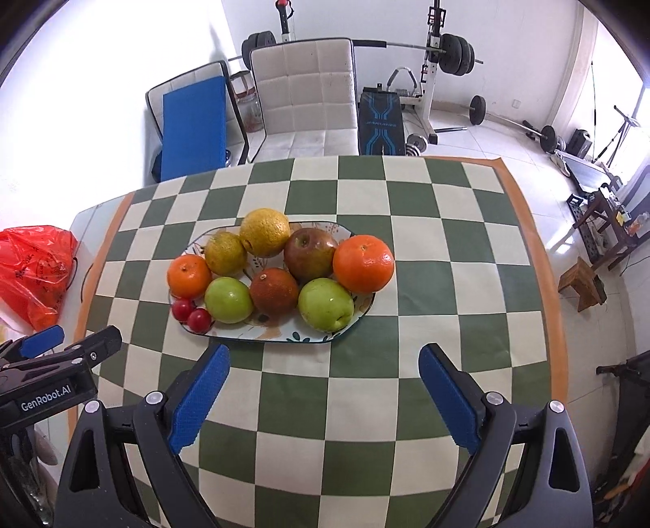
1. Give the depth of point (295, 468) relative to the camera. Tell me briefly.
The camera depth at point (295, 468) is 8.6 inches.
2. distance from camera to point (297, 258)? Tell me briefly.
The range from the camera to point (297, 258) is 10.5 inches.
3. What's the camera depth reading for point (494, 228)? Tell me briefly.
In camera coordinates, point (494, 228) has a depth of 12.8 inches.
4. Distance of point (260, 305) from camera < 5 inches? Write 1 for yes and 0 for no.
0
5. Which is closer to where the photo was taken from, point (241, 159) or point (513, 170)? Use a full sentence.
The nearer to the camera, of point (241, 159) and point (513, 170), is point (241, 159).
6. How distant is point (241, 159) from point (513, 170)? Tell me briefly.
The estimated distance from point (241, 159) to point (513, 170) is 70.9 inches.
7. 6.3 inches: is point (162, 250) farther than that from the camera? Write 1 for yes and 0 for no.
1
